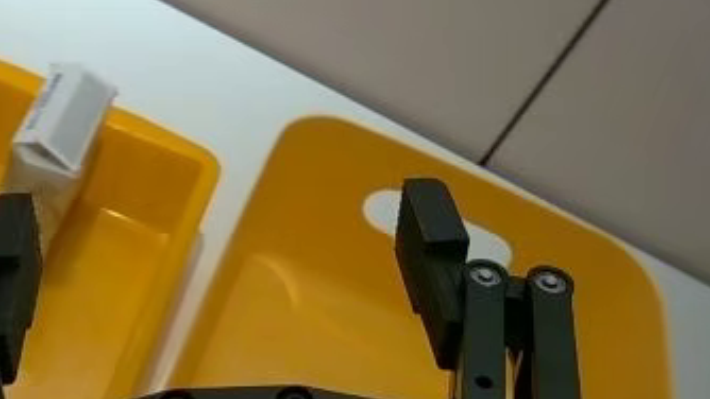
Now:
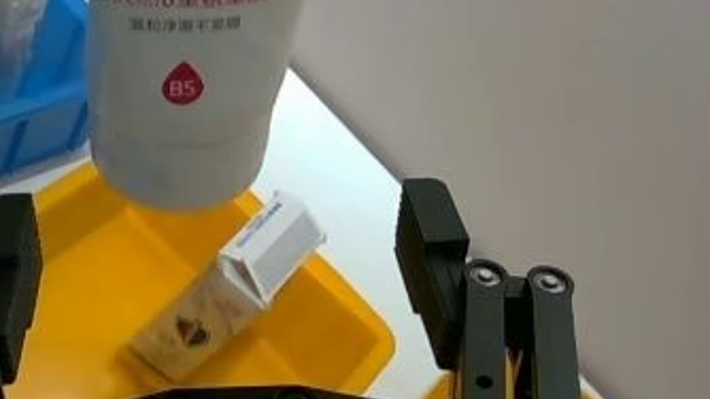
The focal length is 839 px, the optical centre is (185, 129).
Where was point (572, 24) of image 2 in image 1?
out of view
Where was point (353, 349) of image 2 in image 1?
[183, 183]
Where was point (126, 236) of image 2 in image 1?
out of view
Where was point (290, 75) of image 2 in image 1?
out of view
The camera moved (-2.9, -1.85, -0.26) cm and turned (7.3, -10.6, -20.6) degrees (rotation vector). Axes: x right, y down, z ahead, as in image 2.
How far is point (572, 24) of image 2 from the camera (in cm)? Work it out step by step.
Match in image 1: out of view, so can't triangulate
Depth ≈ 52.6 cm
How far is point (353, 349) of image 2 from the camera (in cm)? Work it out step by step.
Match in image 1: (183, 183)
Lens distortion: small
Without the rotation = (183, 183) rotated by (-7.3, 10.6, 20.6) degrees = (299, 315)
Shift in x = 299 − 353 = -54 px
Pixels from centre = 299 − 185 = 114 px
Depth = (focal length × move right − pixels from centre × move ahead) / shift = (839 × (-2.9) − 114 × (-0.26)) / (-54) = (-2433.1 − (-29.64)) / (-54) = -2403.46 / (-54) = 44.5 cm
